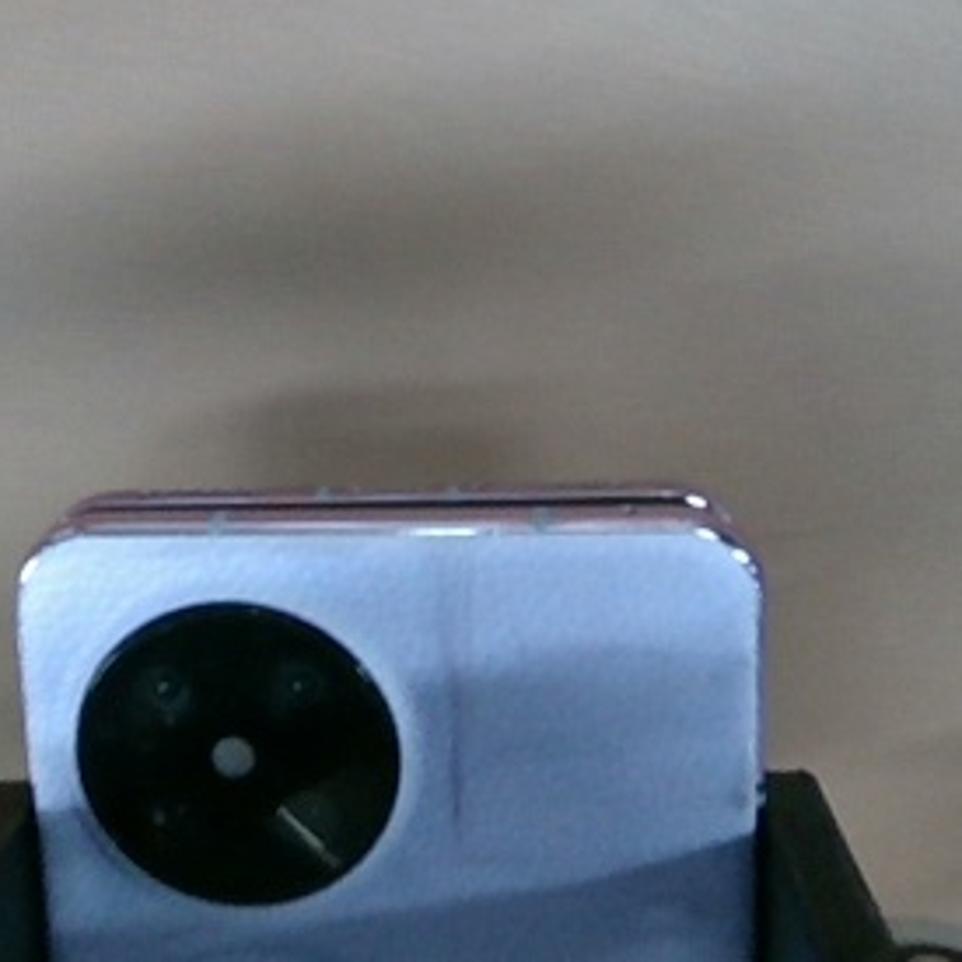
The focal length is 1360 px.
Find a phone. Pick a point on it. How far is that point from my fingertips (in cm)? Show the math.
Where the fingertips would meet: at (405, 816), depth ≈ 16.4 cm
Phone: at (397, 764), depth ≈ 12.7 cm
Ahead = object depth − fingertip depth = 12.7 − 16.4 = -3.7 cm
Right of the fingertips ≈ 0.2 cm
Down from the fingertips ≈ -1.8 cm
Distance = √(ahead² + right² + down²) = √((-3.7)² + 0.2² + (-1.8)²) = 4.1 cm
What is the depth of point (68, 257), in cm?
22.8
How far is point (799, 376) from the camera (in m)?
0.223
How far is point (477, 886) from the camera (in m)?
0.129
